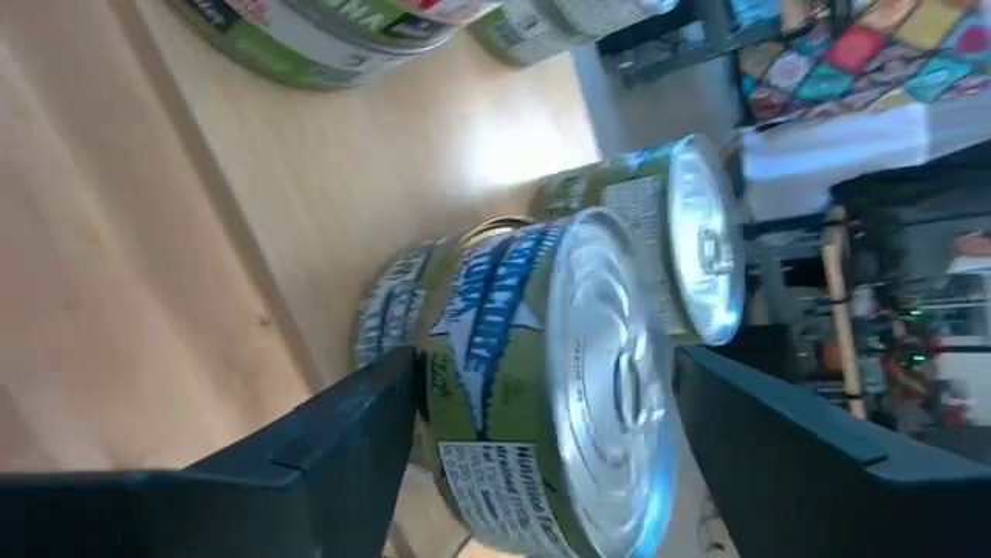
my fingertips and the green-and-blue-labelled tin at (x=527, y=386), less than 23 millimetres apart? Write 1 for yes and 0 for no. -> 1
